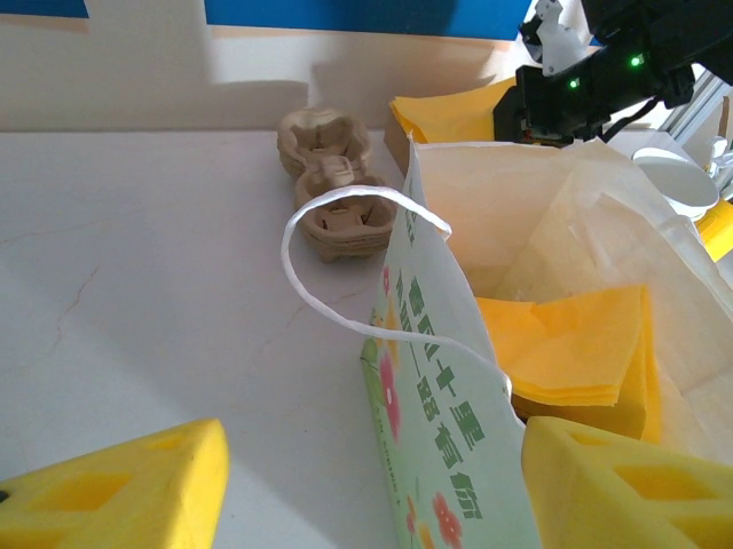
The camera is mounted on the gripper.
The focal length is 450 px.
Estimate the camera's range to the spot at (x=478, y=462). Use cm.
Answer:
19 cm
how far away is the spot at (x=288, y=286) from the spot at (x=46, y=140)
Use cm.
Answer:
37 cm
More than 30 cm between the camera and the spot at (x=46, y=140)?
Answer:
yes
Compute the norm of the vector from the spot at (x=88, y=443) to the spot at (x=471, y=26). Use cm.
Answer:
64 cm
Camera-to-spot at (x=288, y=286) range in cm?
Answer:
48 cm
Distance of the spot at (x=471, y=26) from the lens in cm?
Answer:
60 cm
